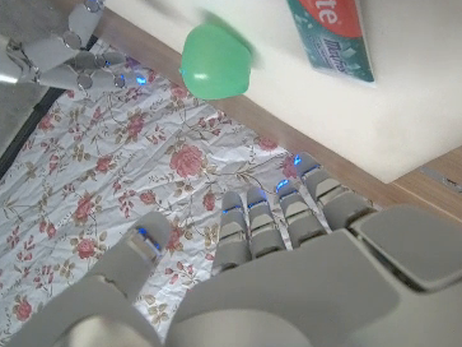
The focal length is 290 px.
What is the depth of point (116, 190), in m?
0.746
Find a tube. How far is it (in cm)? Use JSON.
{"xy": [323, 9], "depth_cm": 15.7}
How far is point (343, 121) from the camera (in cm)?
32.2
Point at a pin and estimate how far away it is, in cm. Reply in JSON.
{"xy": [215, 60], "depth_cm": 28.7}
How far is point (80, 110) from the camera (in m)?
0.841
